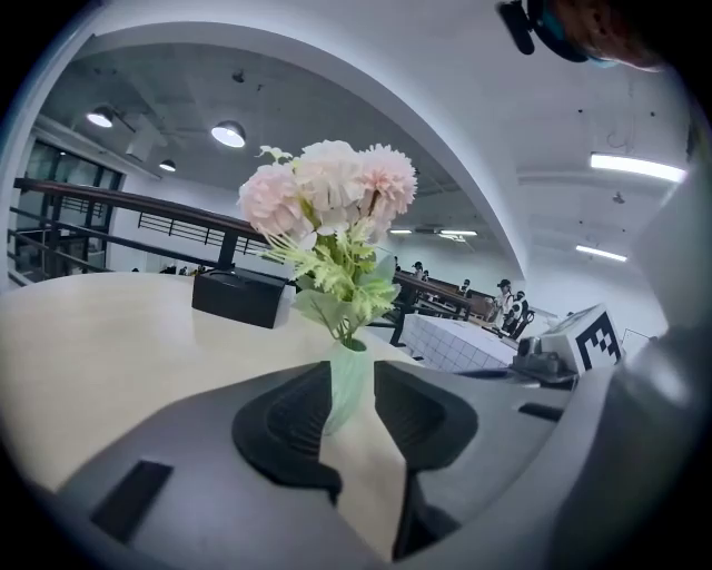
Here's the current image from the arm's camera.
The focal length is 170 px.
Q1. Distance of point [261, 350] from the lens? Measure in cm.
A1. 27.9 centimetres

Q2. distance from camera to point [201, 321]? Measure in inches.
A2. 10.7 inches

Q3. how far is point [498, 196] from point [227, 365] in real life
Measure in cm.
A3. 292.0 centimetres

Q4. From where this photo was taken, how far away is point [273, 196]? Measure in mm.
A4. 95 millimetres

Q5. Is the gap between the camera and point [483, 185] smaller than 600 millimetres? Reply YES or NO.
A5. NO

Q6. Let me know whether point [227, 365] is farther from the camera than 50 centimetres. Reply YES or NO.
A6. NO

